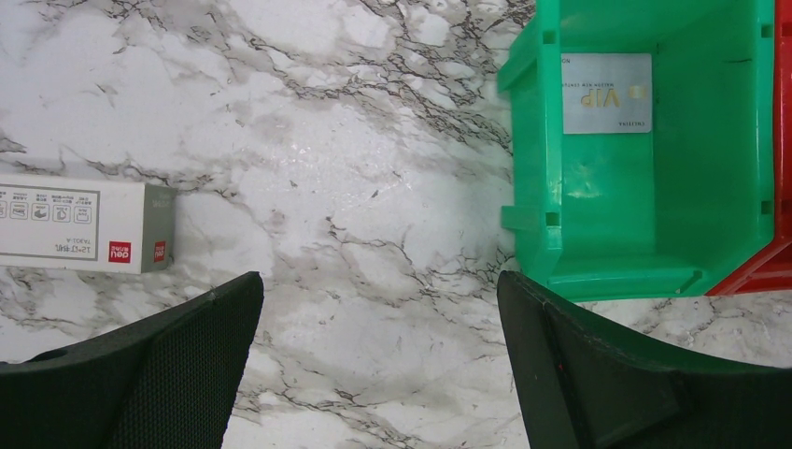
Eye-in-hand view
Query: The white box seen at (89,224) is where the green bin seen at (639,215) has to end up. Which way does it move, left or right? Return JSON.
Result: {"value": "left"}
Query: i'm wondering: would 55mm forward leave the fingertips short of the green bin seen at (639,215)? Return JSON.
Result: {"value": true}
